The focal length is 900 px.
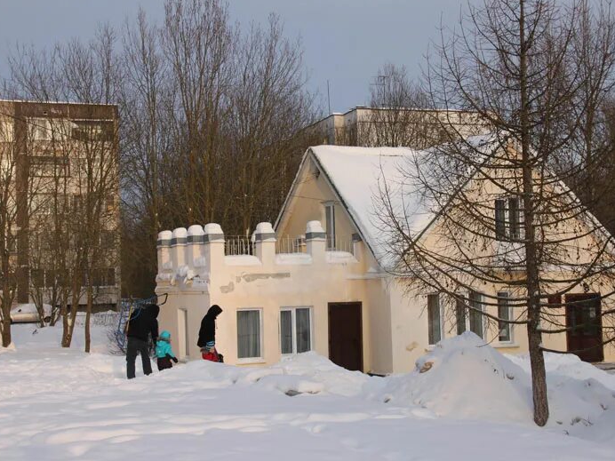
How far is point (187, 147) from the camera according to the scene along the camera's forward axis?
135 ft

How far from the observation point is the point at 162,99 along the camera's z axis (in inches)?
1618

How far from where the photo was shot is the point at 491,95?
44.1ft

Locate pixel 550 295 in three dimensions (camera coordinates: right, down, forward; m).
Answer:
(3.43, 0.92, 12.64)

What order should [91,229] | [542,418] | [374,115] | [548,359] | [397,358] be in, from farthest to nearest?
[374,115], [91,229], [397,358], [548,359], [542,418]

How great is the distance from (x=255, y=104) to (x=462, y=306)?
29.4m

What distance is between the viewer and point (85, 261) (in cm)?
3576

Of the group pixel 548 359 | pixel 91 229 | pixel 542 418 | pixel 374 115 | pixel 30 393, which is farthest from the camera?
pixel 374 115

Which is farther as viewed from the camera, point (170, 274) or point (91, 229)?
point (91, 229)

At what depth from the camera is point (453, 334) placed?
25.6 meters

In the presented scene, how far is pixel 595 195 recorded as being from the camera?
1315 cm

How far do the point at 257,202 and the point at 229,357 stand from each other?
1676 centimetres

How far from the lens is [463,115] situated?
13.8 metres

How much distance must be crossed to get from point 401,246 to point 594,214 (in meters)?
2.97

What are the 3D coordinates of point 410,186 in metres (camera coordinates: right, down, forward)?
(3.20, -1.36, 27.95)

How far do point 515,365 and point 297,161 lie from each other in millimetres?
30477

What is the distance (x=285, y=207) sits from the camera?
3273 centimetres

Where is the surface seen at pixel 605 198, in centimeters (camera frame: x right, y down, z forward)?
(444, -48, 1332)

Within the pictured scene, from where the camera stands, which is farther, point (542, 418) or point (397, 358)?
point (397, 358)

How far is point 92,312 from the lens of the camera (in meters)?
58.8

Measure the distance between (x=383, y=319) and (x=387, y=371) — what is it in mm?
1479

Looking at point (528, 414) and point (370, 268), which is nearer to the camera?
point (528, 414)

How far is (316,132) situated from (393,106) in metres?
6.90
